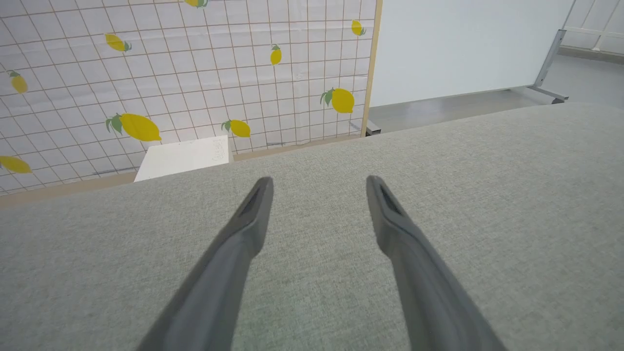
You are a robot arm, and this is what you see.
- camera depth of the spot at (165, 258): 15.3 centimetres
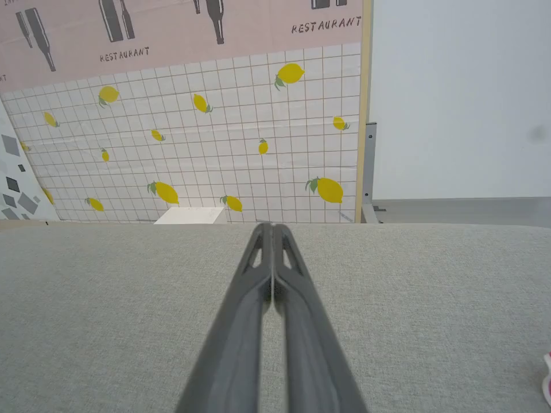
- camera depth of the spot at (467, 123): 94.1 centimetres
